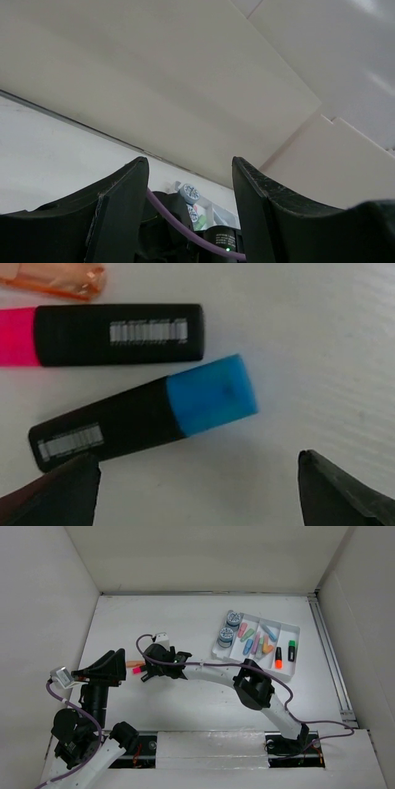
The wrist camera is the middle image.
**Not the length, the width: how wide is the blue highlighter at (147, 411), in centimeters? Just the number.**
2.6

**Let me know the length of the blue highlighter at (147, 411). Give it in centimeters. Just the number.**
10.3

